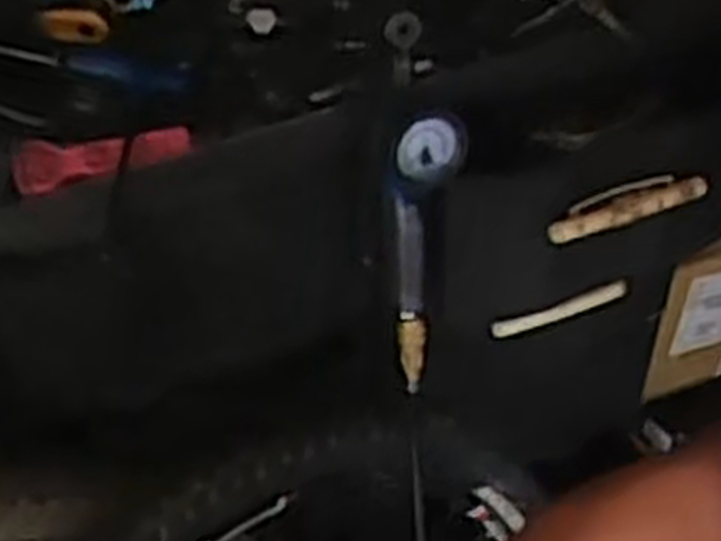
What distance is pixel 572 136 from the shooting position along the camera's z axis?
1.047 meters

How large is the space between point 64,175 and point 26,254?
0.230ft

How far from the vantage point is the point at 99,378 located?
40.61 inches

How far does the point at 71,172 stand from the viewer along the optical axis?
2.845 ft

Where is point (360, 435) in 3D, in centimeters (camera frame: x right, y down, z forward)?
(0.0, 13.6, 105.3)

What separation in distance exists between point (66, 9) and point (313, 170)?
0.238m

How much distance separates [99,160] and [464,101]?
0.274m

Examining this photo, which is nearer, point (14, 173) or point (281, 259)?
point (14, 173)

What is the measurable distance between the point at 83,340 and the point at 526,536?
556 millimetres

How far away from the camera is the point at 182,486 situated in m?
1.000

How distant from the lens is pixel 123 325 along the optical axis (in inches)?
39.10

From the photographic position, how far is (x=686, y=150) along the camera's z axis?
0.994 meters

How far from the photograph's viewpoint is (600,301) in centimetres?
118.1

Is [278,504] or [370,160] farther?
[278,504]

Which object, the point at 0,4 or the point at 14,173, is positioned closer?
the point at 14,173

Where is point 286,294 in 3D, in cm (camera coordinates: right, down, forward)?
(-5.9, 1.9, 102.4)

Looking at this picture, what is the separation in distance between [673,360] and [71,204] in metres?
0.846

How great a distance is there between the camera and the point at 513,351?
3.965 feet

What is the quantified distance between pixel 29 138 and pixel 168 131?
10.2cm

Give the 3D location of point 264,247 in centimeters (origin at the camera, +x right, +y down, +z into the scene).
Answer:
(-7.3, -1.7, 97.3)

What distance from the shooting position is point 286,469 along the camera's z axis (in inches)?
40.01
